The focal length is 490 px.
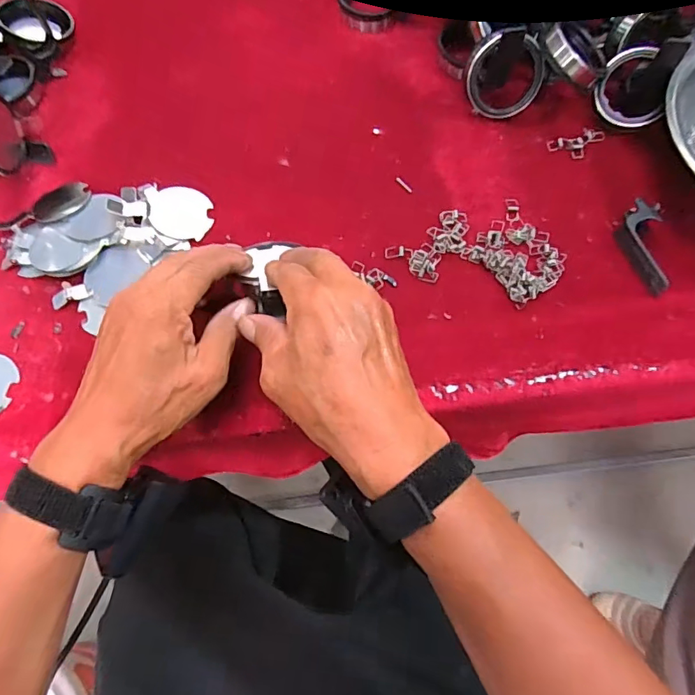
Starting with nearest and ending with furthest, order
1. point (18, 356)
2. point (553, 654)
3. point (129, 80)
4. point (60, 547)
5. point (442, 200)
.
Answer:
1. point (553, 654)
2. point (60, 547)
3. point (18, 356)
4. point (442, 200)
5. point (129, 80)

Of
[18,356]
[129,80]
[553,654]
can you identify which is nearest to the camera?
[553,654]

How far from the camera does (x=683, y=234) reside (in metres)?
0.406

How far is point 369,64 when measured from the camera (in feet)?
1.677

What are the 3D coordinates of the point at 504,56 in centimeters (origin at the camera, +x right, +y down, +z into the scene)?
(14.2, -26.3, 43.9)

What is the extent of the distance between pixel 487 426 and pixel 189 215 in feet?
1.026

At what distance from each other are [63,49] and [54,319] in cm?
33.2

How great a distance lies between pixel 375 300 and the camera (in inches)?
11.21

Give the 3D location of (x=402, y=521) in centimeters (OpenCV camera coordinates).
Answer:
(2.9, 9.1, 25.5)

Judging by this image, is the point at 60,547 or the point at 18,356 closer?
the point at 60,547

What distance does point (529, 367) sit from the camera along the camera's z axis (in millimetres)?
374

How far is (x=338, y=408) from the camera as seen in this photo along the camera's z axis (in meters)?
0.259

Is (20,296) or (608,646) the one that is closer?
(608,646)

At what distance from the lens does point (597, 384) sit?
365mm

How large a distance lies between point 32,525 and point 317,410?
165 millimetres

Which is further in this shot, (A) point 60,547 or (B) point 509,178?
(B) point 509,178

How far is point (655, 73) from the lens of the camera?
1.469 ft

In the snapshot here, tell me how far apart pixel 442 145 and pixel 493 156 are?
48 millimetres

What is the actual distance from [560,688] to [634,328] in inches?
10.63

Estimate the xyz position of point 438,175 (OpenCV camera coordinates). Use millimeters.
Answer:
(84, -159, 448)

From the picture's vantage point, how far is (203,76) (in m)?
0.508

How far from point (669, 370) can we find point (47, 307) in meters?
0.489

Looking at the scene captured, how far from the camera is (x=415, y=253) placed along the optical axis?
0.412 m
